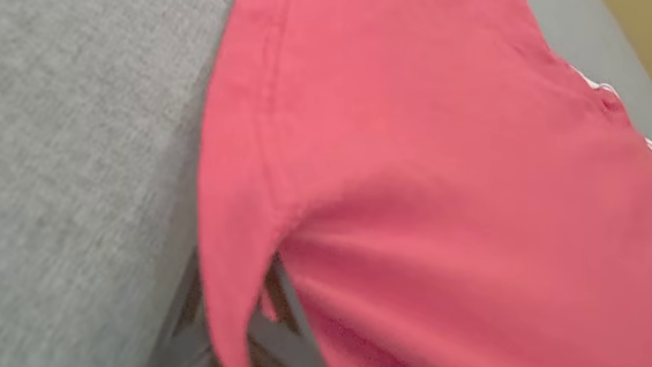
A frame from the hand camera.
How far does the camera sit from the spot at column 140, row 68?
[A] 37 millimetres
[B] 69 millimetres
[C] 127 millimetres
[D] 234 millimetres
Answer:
C
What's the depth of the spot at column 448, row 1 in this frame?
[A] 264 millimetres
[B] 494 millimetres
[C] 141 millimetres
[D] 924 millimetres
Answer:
A
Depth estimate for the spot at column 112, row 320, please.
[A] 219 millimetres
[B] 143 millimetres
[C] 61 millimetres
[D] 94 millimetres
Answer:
D
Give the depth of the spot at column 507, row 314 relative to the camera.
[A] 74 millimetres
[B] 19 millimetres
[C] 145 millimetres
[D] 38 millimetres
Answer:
C
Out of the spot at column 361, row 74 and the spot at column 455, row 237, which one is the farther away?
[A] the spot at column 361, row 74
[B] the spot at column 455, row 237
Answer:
A
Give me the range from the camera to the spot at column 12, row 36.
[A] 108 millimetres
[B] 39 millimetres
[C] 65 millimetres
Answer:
A
